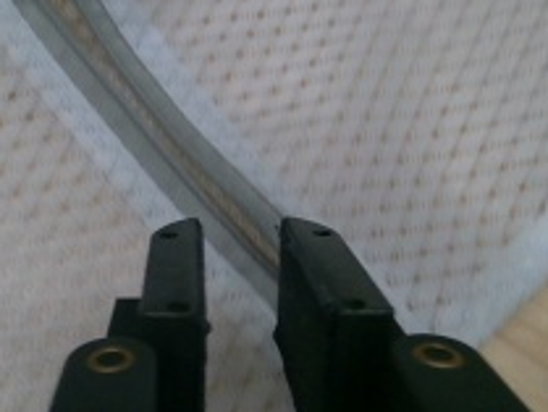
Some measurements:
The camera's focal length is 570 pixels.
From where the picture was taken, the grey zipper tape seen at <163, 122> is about 14.4 centimeters away.
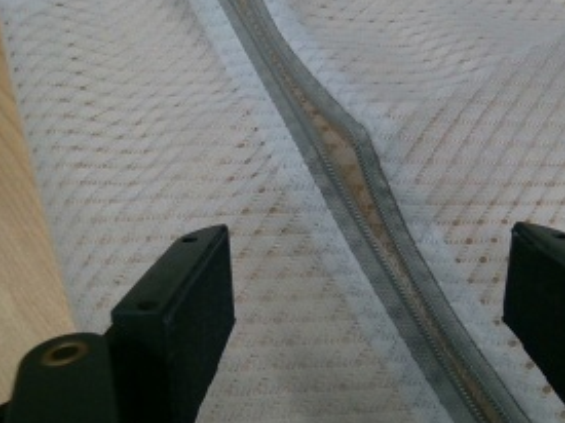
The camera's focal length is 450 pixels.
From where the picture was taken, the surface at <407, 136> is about 14.6 centimeters away.
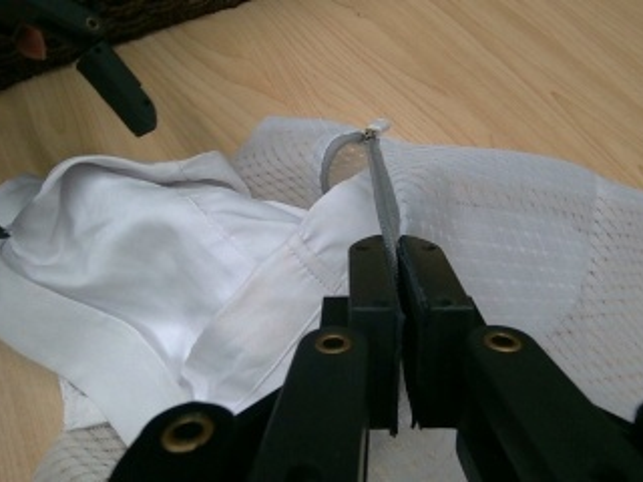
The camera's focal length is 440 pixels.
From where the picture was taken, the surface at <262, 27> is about 33.8 centimeters away.
